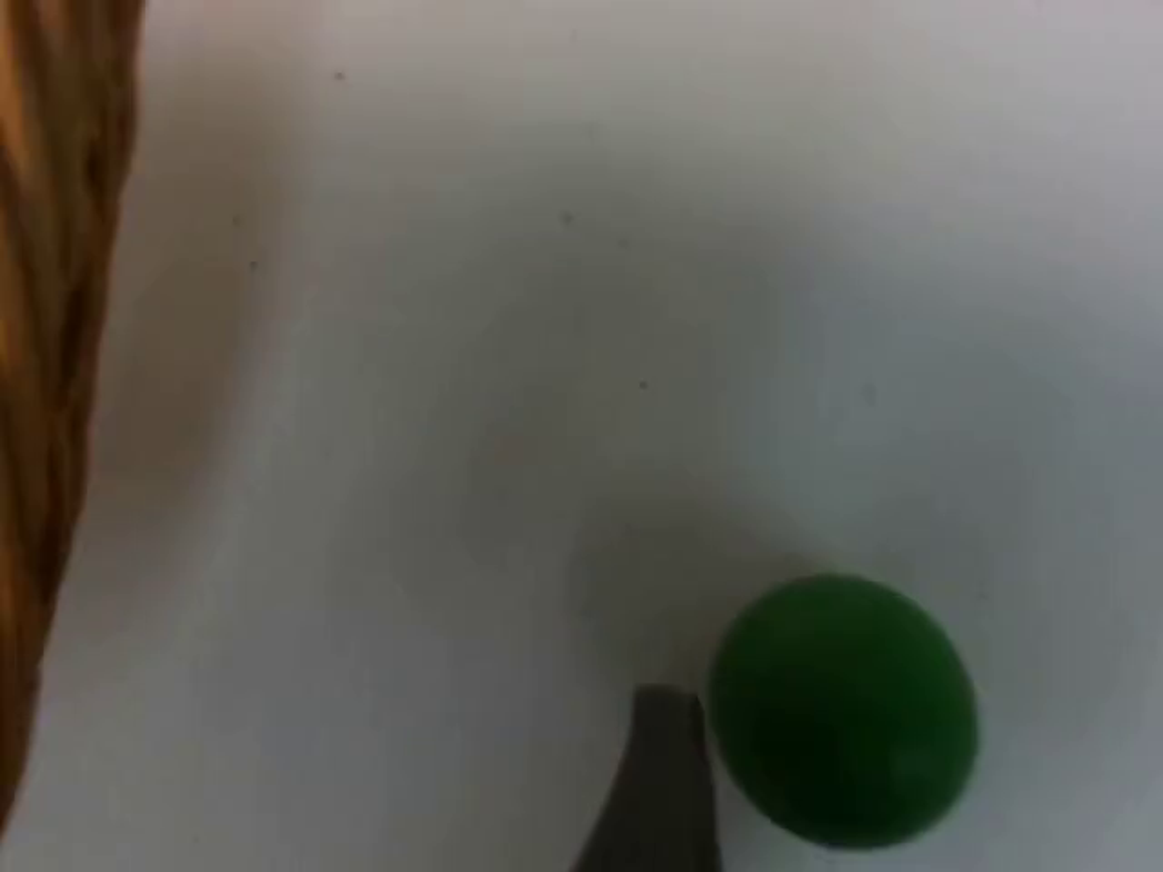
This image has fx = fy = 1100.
Ignore everything else; how wide is the green ball near <842, 707>, in cm? No need to be exact. Digits only.
4
How far off is the green ball near <842, 707> from whoever took this picture, in cm? No need to be exact. Digits only.
17
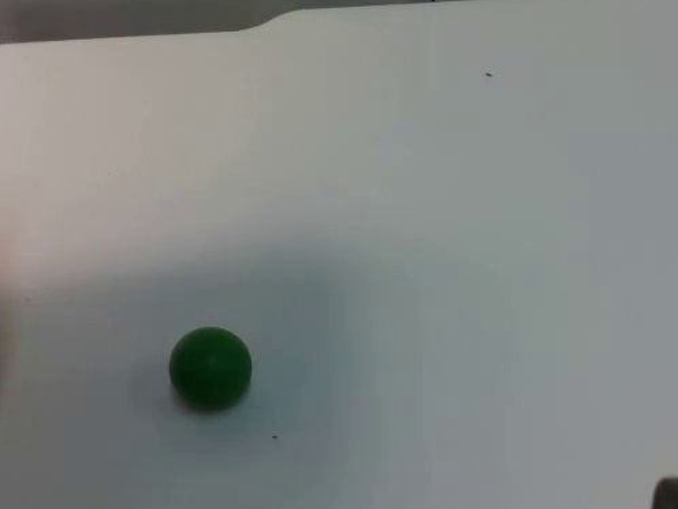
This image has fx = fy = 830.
How far off is the green ball near <211, 361> from whoever took this picture, in cm? No need to be exact. Digits only.
44
